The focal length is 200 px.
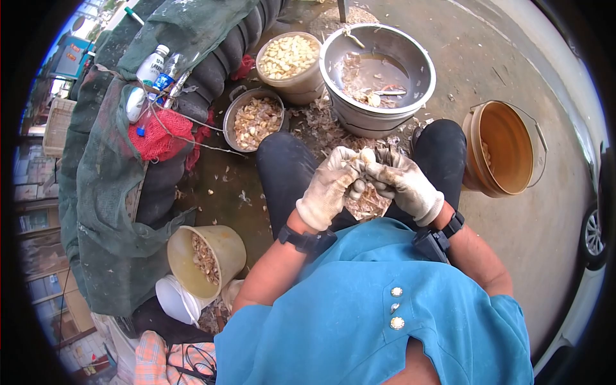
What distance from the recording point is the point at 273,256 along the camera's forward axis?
30.7 cm

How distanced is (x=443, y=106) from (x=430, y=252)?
32.47 inches

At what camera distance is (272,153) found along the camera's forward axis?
399 millimetres

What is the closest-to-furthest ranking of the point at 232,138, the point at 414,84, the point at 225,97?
the point at 414,84
the point at 232,138
the point at 225,97

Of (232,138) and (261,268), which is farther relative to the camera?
(232,138)

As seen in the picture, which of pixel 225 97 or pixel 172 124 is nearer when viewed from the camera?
pixel 172 124

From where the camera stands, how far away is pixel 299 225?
30.8cm

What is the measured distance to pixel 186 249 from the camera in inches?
30.89

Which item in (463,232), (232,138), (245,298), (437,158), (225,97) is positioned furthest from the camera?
(225,97)

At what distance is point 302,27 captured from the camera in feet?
2.722

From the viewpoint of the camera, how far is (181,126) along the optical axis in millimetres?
381

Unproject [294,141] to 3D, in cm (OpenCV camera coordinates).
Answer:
(-4.5, -12.3, 42.8)

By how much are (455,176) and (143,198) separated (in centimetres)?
85.6

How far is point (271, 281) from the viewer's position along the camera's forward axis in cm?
29.7

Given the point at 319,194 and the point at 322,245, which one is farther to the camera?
the point at 322,245

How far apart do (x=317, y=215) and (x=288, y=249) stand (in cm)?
7.4

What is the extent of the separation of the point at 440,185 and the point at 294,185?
12.01 inches

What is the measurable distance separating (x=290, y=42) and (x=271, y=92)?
0.225 metres

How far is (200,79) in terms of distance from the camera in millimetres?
472

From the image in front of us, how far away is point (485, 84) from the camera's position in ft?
2.155

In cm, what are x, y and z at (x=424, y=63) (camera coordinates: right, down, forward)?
(30.6, -36.9, 38.9)

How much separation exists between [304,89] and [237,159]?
45.8 centimetres

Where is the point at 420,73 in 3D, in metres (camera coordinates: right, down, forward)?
(0.306, -0.356, 0.429)
